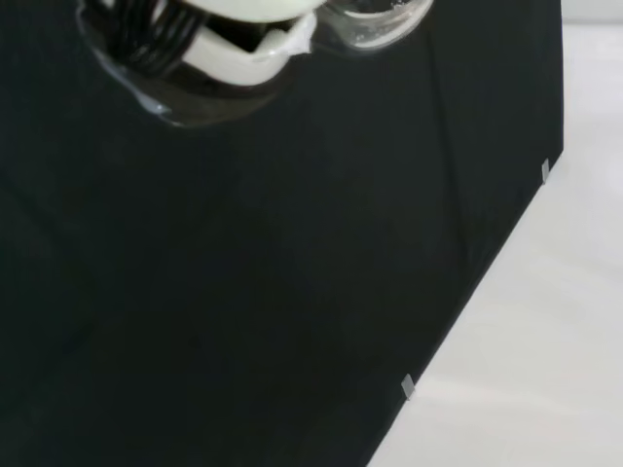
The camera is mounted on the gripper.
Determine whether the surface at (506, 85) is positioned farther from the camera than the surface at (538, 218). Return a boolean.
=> false
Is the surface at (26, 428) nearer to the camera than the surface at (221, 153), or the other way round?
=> surface at (26, 428)
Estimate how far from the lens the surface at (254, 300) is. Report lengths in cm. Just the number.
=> 51.4
